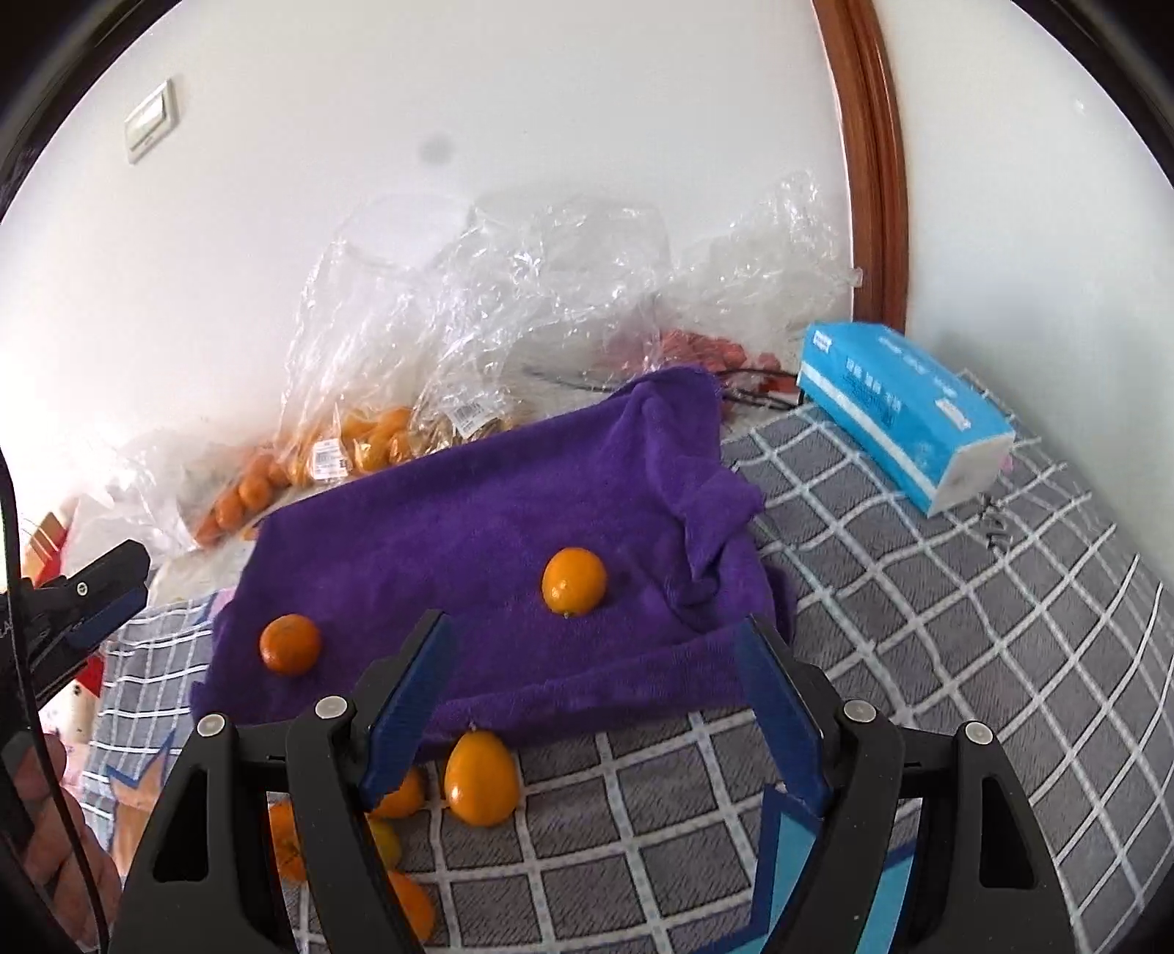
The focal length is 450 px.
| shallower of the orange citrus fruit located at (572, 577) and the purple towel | orange citrus fruit |
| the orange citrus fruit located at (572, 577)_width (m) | 0.032 |
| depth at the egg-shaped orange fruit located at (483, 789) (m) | 0.150 |
